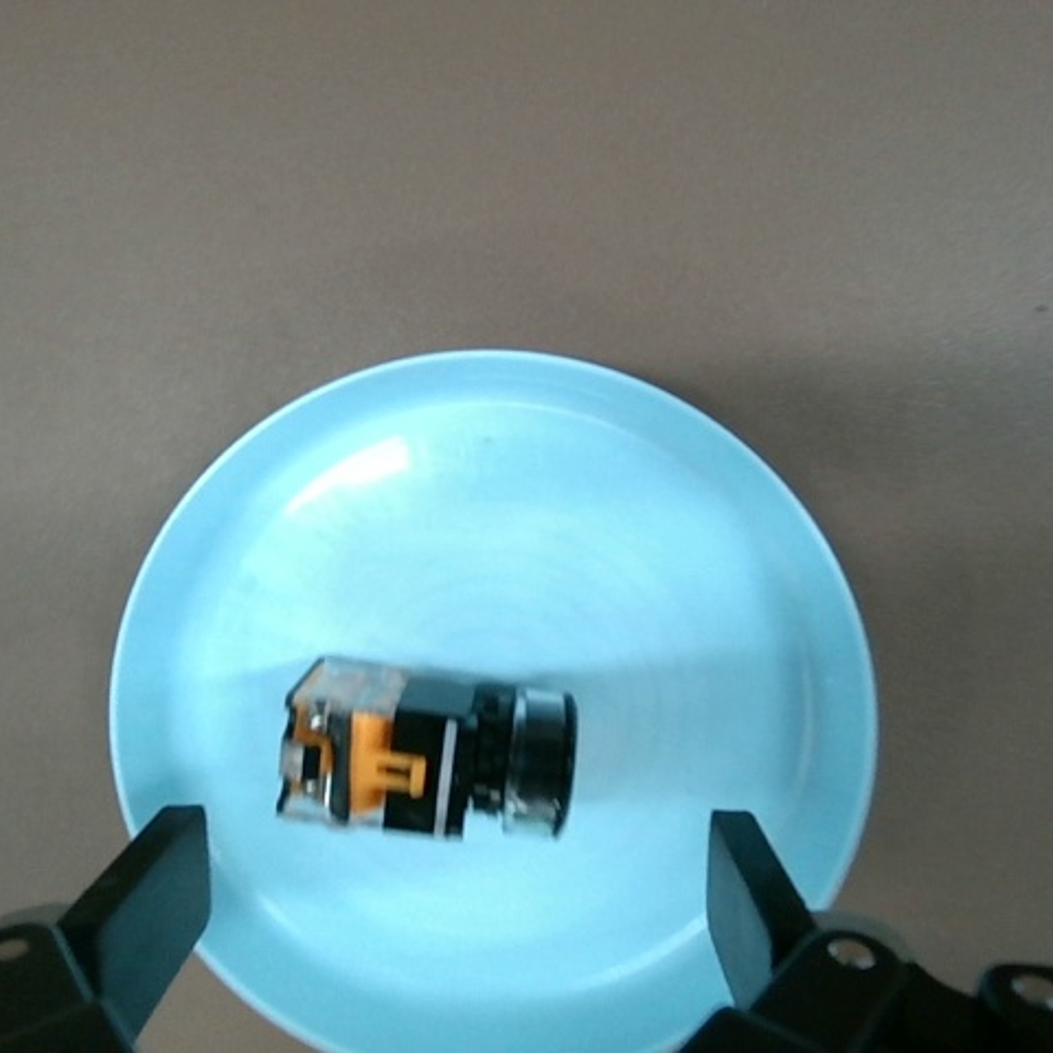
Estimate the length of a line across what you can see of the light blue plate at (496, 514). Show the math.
Real span ≈ 18.4 cm
Edges: (112, 702), (874, 702)
Apparent span = 874 - 112 = 762 px
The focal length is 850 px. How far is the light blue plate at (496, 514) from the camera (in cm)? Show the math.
Distance = focal length * real span / apparent span = 850 * 18.4 / 762 = 20.5 cm
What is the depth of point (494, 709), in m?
0.203
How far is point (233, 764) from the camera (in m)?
0.222
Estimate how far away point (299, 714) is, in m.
0.190
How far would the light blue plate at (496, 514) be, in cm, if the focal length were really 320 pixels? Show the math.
Distance = focal length * real span / apparent span = 320 * 18.4 / 762 = 7.7 cm
